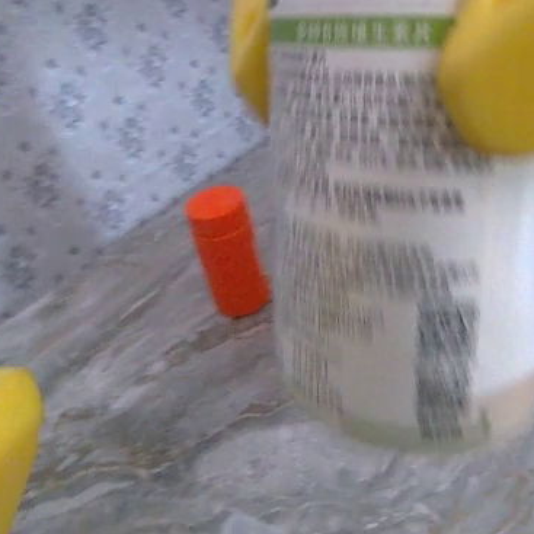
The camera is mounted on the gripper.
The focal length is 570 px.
[request] Starting at the orange bottle at pixel <216, 211> in the picture, which direction, left or right, leads horizontally to the white bottle at pixel <416, 274>?
[reply] right
[request] Counting items across the picture from one side, which side, right or left, should you count from for the white bottle at pixel <416, 274> to be counted after the orange bottle at pixel <216, 211>?
[reply] left
[request] Towing the white bottle at pixel <416, 274> and the orange bottle at pixel <216, 211> away from the lens together, is the orange bottle at pixel <216, 211> the trailing one?
[reply] no
[request] Which fits the blank to make this true, farther from or closer to: 'the orange bottle at pixel <216, 211> is ___ the camera than the white bottle at pixel <416, 274>'?
[reply] farther from
